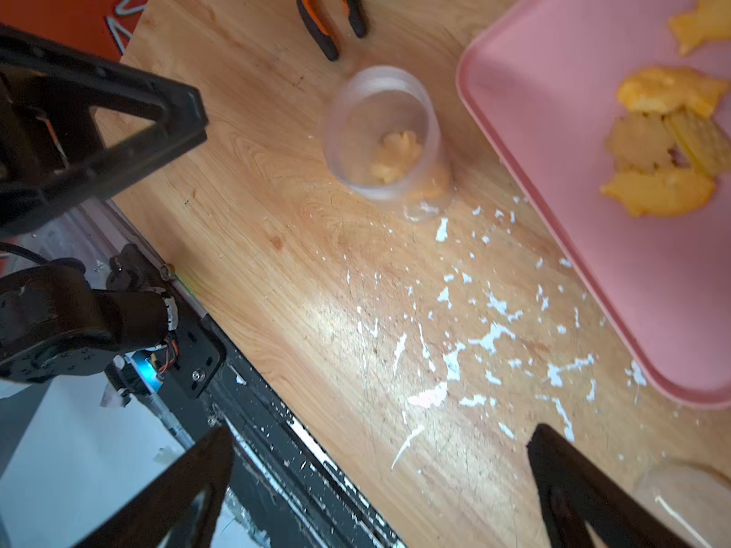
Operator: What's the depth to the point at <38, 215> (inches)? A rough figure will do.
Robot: 5
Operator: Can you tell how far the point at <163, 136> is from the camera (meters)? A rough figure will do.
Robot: 0.14
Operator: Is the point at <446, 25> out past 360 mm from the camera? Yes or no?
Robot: No
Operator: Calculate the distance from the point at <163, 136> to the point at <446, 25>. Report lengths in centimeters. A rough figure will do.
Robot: 26
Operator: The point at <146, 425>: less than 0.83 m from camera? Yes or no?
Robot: Yes
